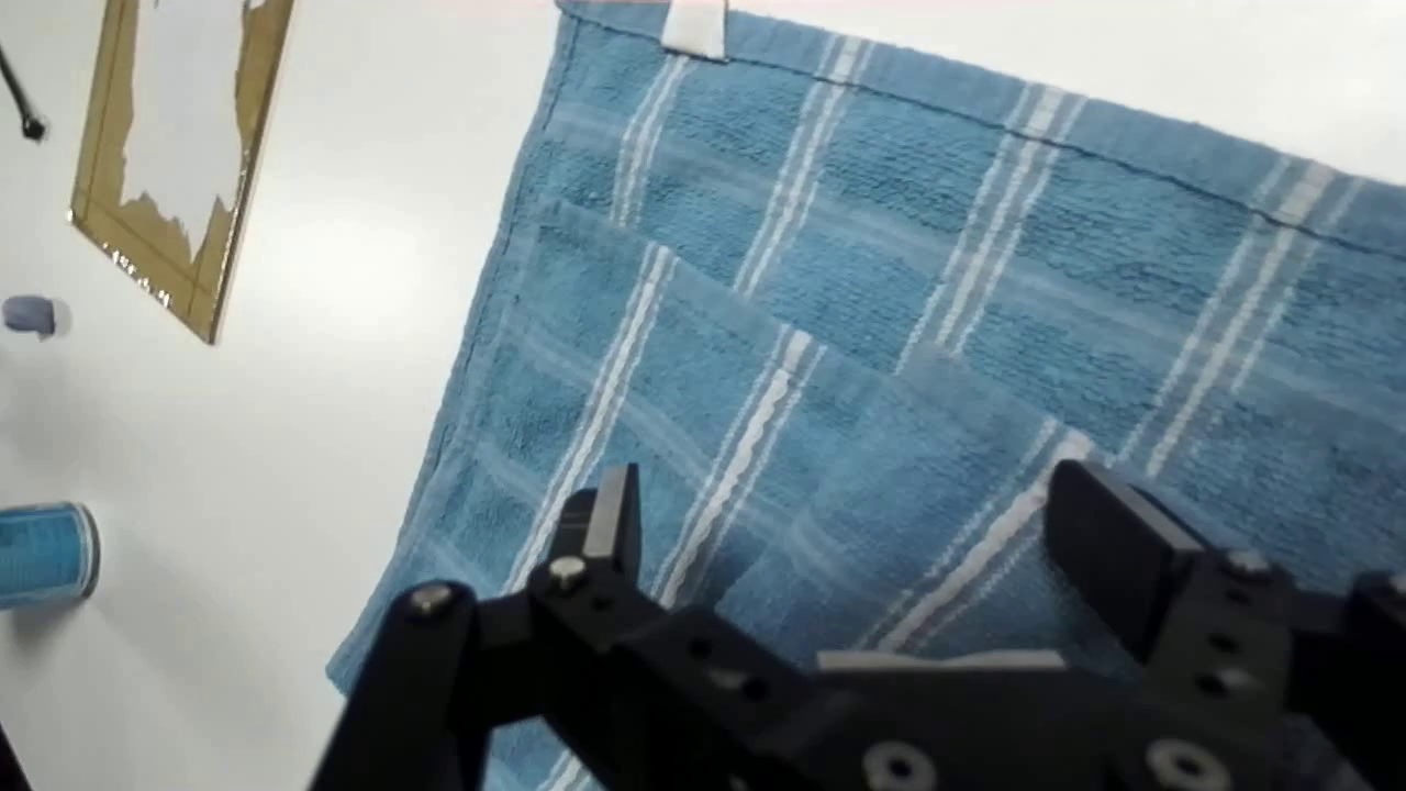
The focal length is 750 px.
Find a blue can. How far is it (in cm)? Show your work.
Location: (46, 531)
Edges: (49, 504), (49, 600)
Size in the image = 600 - 504 = 96 px
Physical size ~ 6.0 cm
Distance from the camera = focal length * physical size / size in the image = 750 * 6.0 / 96 = 46.9 cm
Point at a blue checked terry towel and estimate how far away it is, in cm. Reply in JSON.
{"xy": [881, 276], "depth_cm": 20.6}
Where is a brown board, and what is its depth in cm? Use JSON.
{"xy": [144, 240], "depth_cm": 44.8}
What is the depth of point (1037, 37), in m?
0.189
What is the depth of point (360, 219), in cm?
33.9
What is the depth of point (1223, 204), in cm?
16.6
